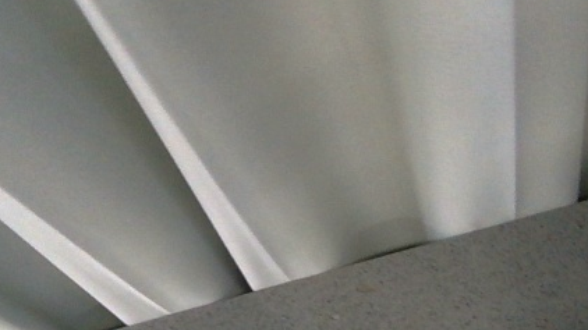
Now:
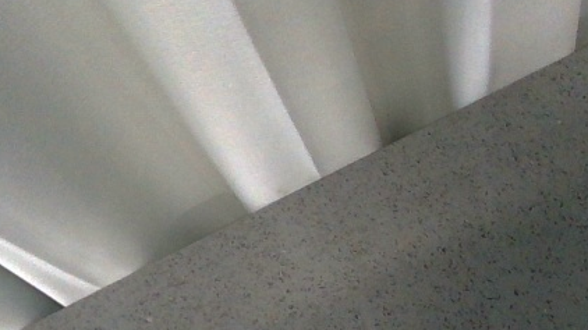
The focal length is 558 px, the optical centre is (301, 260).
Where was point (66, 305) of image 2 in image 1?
[255, 289]
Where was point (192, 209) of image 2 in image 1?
[384, 226]
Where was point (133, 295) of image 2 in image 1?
[320, 293]
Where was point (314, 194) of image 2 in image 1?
[506, 233]
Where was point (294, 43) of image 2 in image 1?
[544, 95]
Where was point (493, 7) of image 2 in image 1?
out of view
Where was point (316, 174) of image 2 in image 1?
[512, 215]
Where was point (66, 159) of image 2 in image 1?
[308, 162]
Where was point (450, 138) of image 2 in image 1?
out of view
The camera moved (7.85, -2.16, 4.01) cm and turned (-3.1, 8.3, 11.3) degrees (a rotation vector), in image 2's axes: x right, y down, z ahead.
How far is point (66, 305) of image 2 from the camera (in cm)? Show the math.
In image 1: (255, 289)
Lens distortion: small
With the camera's turn undone = (255, 289) rotated by (3.1, -8.3, -11.3) degrees = (177, 276)
Disparity in x = 177 - 66 = 111 px
Pixels from centre = 177 - 301 = -124 px
Depth = (focal length · move right - pixels from centre · move ahead) / disparity = (558 · 7.85 - (-124) · 4.01) / 111 = (4380.3 - (-497.24)) / 111 = 4877.54 / 111 = 43.9 cm
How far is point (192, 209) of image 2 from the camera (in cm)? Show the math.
In image 1: (384, 226)
Lens distortion: small
With the camera's turn undone = (384, 226) rotated by (3.1, -8.3, -11.3) degrees = (292, 189)
Disparity in x = 292 - 192 = 100 px
Pixels from centre = 292 - 301 = -9 px
Depth = (focal length · move right - pixels from centre · move ahead) / disparity = (558 · 7.85 - (-9) · 4.01) / 100 = (4380.3 - (-36.09)) / 100 = 4416.39 / 100 = 44.2 cm
